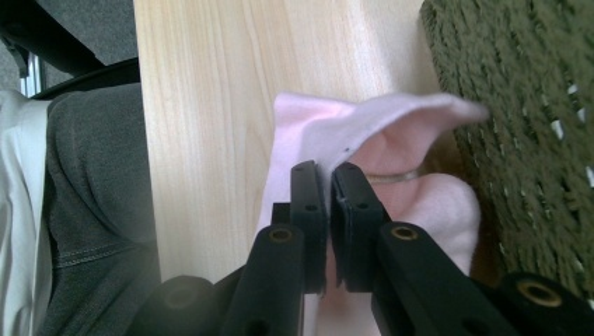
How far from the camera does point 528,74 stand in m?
0.097

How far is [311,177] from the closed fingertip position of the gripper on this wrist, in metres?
0.016

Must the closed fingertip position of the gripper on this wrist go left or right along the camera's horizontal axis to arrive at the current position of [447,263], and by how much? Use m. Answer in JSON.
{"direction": "right", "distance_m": 0.021}

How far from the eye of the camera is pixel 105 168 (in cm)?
28.4

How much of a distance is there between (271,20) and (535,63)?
150 mm

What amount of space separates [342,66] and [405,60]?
36 millimetres

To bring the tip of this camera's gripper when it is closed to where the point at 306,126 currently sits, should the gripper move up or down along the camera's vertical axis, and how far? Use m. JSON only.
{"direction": "up", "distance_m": 0.028}

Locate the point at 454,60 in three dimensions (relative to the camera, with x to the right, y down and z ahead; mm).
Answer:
(76, -52, 146)

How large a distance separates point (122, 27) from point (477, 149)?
1253 mm

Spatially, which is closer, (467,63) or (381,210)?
(381,210)

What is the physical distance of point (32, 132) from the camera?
0.283m

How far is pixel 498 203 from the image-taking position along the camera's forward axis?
5.25 inches

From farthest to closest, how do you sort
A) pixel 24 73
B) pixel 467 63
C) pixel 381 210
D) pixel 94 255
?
1. pixel 24 73
2. pixel 94 255
3. pixel 467 63
4. pixel 381 210

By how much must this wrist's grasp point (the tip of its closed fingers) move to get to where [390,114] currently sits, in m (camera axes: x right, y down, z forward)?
(0.026, -0.027, 0.002)

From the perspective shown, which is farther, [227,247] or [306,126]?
[227,247]

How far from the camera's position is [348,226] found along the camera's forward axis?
0.076 metres

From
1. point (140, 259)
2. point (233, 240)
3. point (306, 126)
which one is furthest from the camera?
point (140, 259)

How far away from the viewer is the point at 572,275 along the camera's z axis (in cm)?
9.7

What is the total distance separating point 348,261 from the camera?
7.7 cm

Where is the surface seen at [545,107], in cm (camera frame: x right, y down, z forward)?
(7.7, -1.9, 9.3)

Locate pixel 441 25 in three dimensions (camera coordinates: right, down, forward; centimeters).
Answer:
(7.3, -7.1, 15.1)

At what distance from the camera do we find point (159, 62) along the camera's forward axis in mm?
206

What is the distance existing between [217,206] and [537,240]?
155 millimetres

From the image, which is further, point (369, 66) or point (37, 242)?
point (37, 242)

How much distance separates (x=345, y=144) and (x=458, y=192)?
5.7cm

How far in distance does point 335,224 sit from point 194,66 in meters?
0.161

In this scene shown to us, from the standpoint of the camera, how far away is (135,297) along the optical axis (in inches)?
11.96
